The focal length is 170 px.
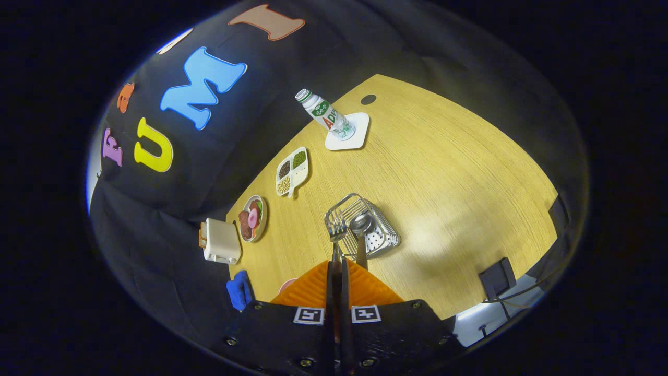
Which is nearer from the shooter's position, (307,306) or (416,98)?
(307,306)

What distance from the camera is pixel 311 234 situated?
1.339 ft

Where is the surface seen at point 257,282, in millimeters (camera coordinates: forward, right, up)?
(473, -279, -347)

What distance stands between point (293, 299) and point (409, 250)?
232 mm

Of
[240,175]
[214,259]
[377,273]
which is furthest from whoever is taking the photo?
[240,175]

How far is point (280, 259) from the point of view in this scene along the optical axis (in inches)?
17.48

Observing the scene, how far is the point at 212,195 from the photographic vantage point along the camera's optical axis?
0.767m

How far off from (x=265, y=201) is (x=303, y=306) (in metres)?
0.591

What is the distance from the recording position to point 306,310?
0.212 ft

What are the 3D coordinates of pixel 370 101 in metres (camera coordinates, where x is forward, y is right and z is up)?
(0.469, 0.104, 0.348)

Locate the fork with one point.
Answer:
(336, 233)

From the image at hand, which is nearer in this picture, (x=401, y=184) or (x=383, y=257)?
(x=383, y=257)

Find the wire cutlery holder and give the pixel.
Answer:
(376, 241)

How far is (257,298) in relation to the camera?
446 mm

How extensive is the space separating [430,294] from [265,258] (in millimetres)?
481

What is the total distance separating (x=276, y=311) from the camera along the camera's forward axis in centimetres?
6.2

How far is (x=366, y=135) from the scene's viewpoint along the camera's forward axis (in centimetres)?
42.1

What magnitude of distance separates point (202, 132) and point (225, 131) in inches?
4.57

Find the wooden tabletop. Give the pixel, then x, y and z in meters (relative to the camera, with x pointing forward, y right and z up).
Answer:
(443, 173), at (0.268, 0.192, 0.046)

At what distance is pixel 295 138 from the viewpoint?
66.5 cm
